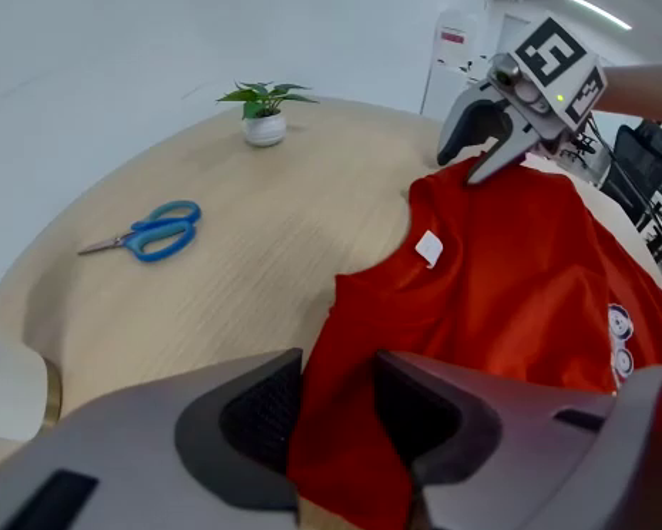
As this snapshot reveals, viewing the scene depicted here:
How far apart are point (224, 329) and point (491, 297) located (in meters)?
0.178

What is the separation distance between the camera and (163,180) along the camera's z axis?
22.5 cm

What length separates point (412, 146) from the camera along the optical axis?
291mm

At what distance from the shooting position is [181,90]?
0.321 meters

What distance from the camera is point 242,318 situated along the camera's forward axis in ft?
0.425

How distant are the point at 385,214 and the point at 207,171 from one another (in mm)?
221

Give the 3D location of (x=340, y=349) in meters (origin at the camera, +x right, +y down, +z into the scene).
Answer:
(0.005, 0.043, 0.106)

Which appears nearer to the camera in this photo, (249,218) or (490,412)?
(490,412)

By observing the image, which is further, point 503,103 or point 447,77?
point 447,77

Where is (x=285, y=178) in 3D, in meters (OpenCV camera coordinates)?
(-0.050, -0.094, 0.222)

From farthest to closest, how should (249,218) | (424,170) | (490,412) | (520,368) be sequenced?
(424,170), (249,218), (520,368), (490,412)

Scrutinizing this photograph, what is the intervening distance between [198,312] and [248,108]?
9.62 inches

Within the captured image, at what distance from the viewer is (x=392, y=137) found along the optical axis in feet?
1.011

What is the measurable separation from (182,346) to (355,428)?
0.370 ft

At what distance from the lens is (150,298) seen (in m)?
0.133

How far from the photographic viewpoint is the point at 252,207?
19.2 centimetres

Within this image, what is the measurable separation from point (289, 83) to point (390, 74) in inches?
30.45

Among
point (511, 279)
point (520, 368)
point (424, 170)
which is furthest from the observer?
point (424, 170)

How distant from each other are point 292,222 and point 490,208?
0.194 metres

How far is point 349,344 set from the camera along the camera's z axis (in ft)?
0.348

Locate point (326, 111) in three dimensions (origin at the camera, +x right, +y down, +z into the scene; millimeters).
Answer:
(-10, -317, 383)

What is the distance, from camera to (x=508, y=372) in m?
0.112
